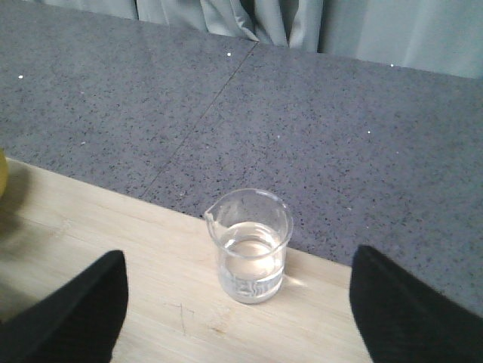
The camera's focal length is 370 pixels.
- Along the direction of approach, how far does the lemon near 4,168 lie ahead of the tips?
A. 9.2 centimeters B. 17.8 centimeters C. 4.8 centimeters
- B
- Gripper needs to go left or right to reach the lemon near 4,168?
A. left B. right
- A
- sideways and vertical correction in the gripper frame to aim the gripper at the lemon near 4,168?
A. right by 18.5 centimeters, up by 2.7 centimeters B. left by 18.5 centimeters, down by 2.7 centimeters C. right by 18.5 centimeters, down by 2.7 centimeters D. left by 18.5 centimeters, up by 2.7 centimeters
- B
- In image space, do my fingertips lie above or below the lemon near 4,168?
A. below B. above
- A
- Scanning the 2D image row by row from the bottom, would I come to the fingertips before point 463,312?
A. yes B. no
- B
